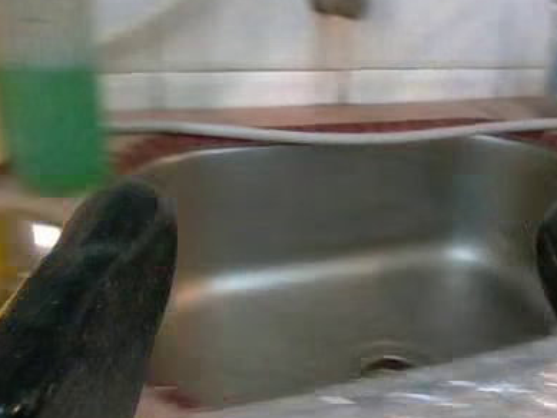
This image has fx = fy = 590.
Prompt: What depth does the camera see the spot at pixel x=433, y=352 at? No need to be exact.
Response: ~0.49 m.

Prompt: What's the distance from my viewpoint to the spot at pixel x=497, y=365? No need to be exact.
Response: ~0.21 m.

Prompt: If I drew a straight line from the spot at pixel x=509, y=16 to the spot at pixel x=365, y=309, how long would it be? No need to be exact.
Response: ~0.36 m.

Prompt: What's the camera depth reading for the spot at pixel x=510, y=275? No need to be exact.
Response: ~0.56 m.

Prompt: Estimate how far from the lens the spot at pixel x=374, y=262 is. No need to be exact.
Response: ~0.57 m.

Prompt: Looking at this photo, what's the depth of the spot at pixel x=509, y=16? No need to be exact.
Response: ~0.61 m.

